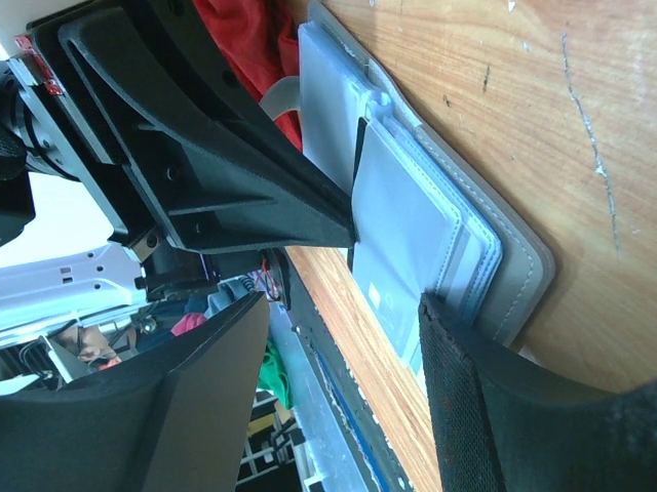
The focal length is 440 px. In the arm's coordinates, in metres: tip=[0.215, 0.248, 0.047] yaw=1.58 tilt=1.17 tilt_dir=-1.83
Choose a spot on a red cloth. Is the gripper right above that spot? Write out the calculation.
Red cloth: at (250, 26)
Spot straight below the gripper: (405, 281)
Gap right in the image ≈ -0.149 m
Gap up in the image ≈ 0.062 m
Image right, in the arm's axes = (cos(yaw), sin(yaw)) = (cos(1.58), sin(1.58)) = (-0.009, 1.000)
Image up, in the arm's axes = (-sin(yaw), cos(yaw)) = (-1.000, -0.009)
Move = gap right × image right + gap up × image up = -0.149 × (-0.009, 1.000) + 0.062 × (-1.000, -0.009) = (-0.061, -0.150) m
Target = tip + move = (0.215, 0.248) + (-0.061, -0.150) = (0.154, 0.098) m
Length of the move = √((-0.061)² + (-0.150)²) = 0.162 m
Lined up (within 0.02 m)? 0.162 ≥ 0.02, so no
